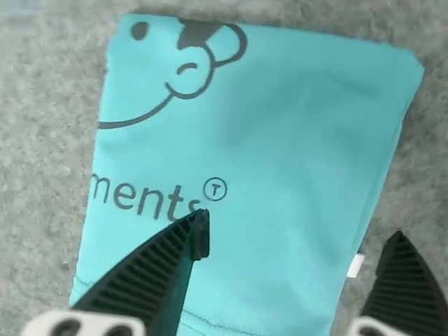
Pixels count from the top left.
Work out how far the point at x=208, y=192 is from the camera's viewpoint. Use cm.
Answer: 17.5cm.
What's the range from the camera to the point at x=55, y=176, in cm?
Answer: 19.3cm.
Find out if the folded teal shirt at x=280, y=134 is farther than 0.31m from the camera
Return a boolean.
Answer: False
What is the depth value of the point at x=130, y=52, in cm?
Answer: 17.4cm.
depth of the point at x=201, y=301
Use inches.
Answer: 6.8in.
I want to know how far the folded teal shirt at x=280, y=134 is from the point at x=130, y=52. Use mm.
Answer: 94mm.
